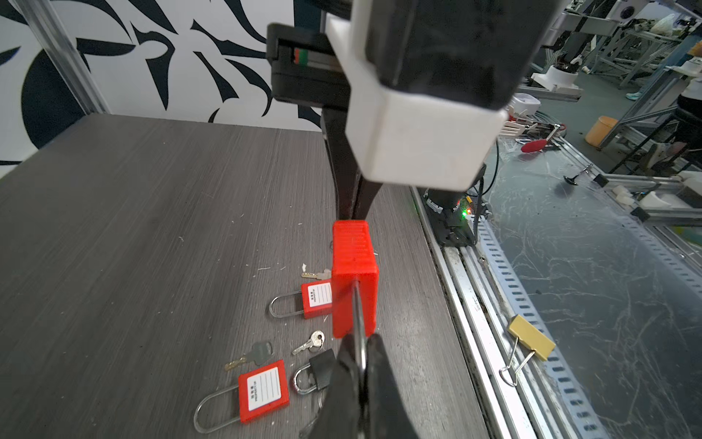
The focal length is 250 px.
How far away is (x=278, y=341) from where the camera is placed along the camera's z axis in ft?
0.978

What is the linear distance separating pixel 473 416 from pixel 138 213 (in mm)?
542

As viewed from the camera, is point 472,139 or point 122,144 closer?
point 472,139

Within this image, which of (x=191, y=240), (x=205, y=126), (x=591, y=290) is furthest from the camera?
(x=205, y=126)

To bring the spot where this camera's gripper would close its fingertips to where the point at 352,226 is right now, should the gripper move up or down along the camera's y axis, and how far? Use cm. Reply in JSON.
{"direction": "up", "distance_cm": 4.2}

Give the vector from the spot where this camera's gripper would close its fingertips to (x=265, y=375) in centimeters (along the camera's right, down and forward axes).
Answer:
(-9.9, 11.2, 16.3)

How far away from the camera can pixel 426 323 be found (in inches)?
13.38

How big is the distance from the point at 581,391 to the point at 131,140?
2.791 ft

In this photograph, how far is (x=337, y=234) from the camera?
0.130 metres

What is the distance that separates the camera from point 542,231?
1.606ft

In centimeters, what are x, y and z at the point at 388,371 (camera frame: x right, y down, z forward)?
(0.8, 4.3, 7.0)

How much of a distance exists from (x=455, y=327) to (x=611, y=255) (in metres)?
0.370

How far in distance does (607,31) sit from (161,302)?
1049 millimetres

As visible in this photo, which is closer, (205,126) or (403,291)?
(403,291)

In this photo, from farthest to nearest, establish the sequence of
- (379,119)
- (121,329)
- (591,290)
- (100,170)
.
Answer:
(100,170), (591,290), (121,329), (379,119)

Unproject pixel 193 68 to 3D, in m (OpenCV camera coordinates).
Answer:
(-0.391, -0.309, 0.573)

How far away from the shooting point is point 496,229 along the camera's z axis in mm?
475

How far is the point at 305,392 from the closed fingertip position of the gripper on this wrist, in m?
0.224

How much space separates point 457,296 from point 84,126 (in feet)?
2.635

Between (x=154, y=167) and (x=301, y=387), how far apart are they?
0.461 m

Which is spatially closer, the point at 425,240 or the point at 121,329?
the point at 121,329

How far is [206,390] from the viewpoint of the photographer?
0.848 ft

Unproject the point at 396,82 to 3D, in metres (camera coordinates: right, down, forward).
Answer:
(0.007, -0.022, 0.046)

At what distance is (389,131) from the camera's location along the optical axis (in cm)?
5.2

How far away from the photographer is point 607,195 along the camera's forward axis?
23.85 inches

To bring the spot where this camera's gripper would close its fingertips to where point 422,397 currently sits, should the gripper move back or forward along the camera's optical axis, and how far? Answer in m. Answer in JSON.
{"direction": "forward", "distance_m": 0.187}

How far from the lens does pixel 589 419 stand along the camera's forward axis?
28.5 cm
